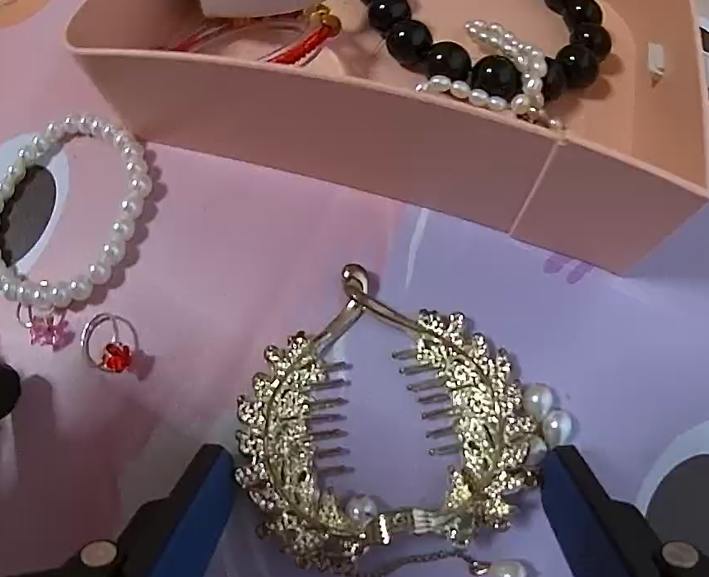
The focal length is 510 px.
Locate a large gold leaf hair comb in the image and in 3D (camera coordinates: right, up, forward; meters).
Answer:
[399, 451], at (0.011, -0.040, 0.120)

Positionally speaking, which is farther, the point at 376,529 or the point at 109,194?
the point at 109,194

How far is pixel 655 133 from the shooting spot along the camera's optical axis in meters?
0.12

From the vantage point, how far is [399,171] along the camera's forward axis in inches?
4.99

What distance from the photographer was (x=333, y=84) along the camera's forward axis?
101 mm

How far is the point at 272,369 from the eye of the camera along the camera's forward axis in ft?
0.42

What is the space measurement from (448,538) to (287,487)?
4.2cm

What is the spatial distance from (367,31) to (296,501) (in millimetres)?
151

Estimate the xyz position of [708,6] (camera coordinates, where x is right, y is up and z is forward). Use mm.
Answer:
(167, 141, 170)

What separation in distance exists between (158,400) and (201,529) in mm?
47

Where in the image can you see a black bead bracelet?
(486, 6)

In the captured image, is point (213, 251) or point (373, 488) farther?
point (213, 251)

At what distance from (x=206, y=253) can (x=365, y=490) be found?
0.08m

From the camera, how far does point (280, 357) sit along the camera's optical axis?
12.7 centimetres

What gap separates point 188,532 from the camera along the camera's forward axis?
85mm

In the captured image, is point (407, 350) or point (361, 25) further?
point (361, 25)

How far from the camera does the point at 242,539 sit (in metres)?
0.12

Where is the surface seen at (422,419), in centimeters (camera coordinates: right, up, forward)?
(1.7, -3.3, 12.2)

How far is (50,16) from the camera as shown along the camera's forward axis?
0.19 m
